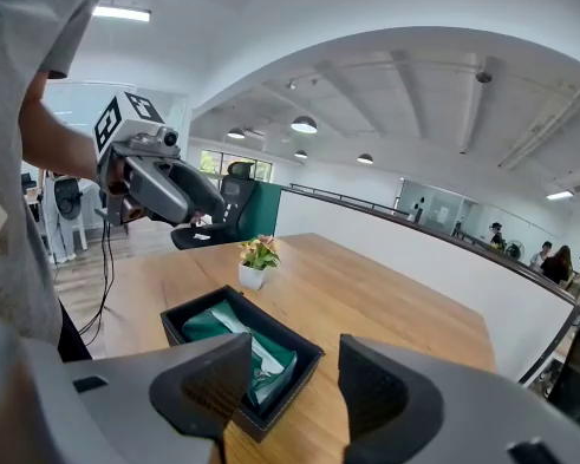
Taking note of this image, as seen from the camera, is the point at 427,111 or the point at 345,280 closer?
the point at 345,280

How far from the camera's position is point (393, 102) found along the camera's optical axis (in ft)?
11.009

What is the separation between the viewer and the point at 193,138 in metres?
4.668

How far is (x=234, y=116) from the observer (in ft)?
16.722

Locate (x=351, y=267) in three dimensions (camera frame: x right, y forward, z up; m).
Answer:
(0.266, 0.735, -0.152)

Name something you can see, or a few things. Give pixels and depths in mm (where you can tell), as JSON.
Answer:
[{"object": "box", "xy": [275, 404]}, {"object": "small flower pot", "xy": [259, 259], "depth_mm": 444}, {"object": "tissues", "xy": [272, 354], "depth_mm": 205}]

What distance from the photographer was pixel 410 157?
4.748 metres

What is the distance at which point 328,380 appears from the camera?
0.804 feet

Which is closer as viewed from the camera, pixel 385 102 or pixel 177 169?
pixel 177 169

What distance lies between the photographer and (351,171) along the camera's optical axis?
592.6 cm

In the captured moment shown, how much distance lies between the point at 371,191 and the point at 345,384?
249.41 inches

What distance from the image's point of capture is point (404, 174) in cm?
492.4

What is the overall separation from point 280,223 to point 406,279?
37.19 inches

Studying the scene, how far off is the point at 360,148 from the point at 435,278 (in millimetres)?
6136

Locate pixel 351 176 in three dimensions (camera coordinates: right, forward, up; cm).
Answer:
(211.6, 594.3, 196.4)

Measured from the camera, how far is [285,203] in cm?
132.7

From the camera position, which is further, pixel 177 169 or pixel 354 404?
pixel 177 169

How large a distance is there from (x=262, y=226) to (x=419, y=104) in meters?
4.543
